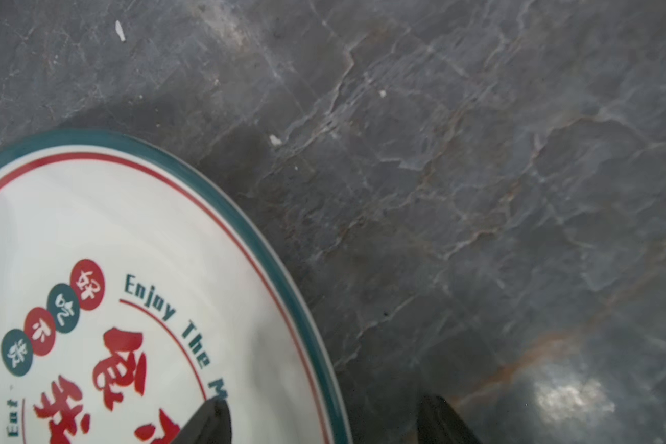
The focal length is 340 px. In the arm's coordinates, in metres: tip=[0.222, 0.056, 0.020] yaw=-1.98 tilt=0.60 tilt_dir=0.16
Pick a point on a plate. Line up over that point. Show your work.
Plate: pixel (103, 300)
Spot straight below the gripper: (318, 413)
Offset right in the picture ≈ -0.087 m
Offset up in the picture ≈ 0.022 m
Picture right, in the arm's axes = (cos(yaw), sin(yaw)) = (cos(-1.98), sin(-1.98)) = (-0.398, -0.917)
Picture up, in the arm's axes = (-sin(yaw), cos(yaw)) = (0.917, -0.398)
Move = offset right × picture right + offset up × picture up = -0.087 × (-0.398, -0.917) + 0.022 × (0.917, -0.398) = (0.055, 0.071) m
Goal = tip + move = (0.222, 0.056) + (0.055, 0.071) = (0.277, 0.127) m
Length of the move = √(0.055² + 0.071²) = 0.090 m
Lined up before moving (within 0.02 m)? 0.090 ≥ 0.02, so no
